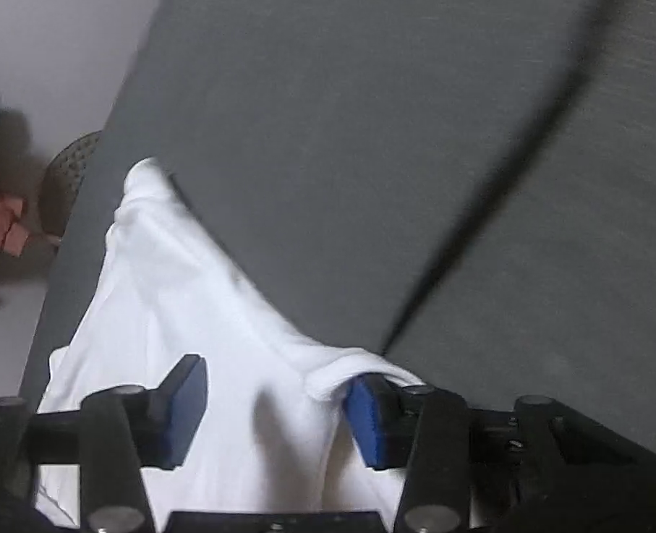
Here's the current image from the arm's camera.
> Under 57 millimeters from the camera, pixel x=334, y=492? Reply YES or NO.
NO
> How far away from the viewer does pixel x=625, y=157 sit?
Around 106 millimeters
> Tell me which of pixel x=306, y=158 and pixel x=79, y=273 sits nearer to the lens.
Pixel x=306, y=158
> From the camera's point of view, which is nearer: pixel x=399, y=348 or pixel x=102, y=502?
Pixel x=102, y=502
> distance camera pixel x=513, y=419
Around 89 millimeters
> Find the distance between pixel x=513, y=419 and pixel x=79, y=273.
Around 442 millimeters
